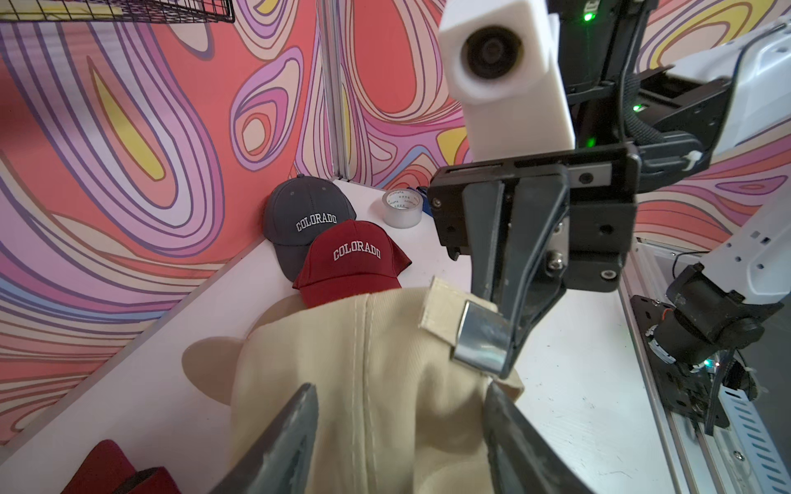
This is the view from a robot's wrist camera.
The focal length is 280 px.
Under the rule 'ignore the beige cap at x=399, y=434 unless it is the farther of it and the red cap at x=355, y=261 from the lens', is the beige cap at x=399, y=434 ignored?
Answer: yes
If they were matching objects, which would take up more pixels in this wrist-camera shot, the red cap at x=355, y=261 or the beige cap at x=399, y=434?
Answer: the beige cap
